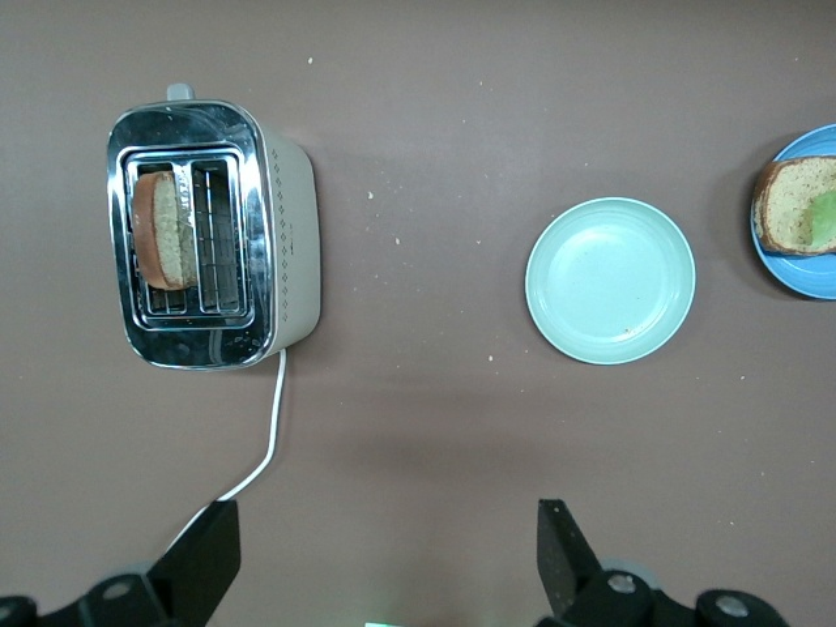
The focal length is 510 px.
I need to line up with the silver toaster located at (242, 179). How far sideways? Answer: 152 mm to the left
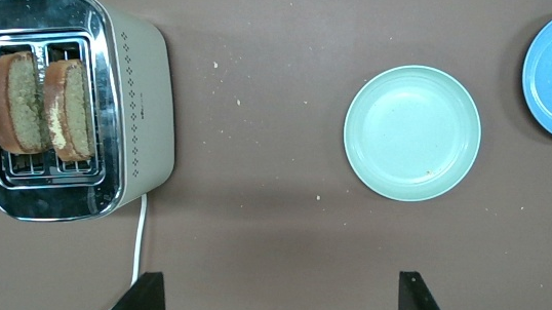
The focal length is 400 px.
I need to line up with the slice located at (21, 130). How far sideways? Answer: 274 mm to the left
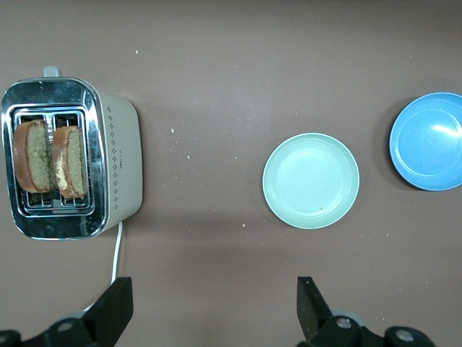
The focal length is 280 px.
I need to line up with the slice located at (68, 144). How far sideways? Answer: 215 mm to the left
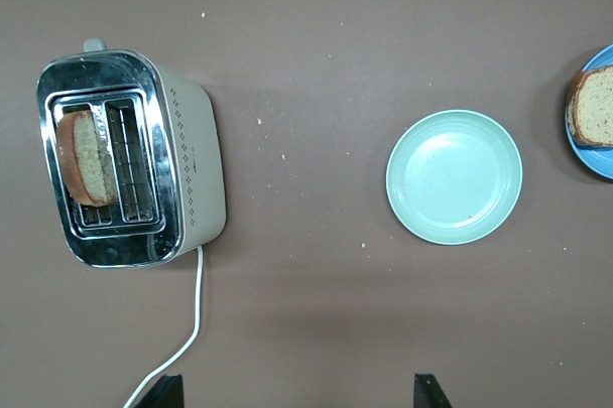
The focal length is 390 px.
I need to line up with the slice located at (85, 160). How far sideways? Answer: 247 mm to the left
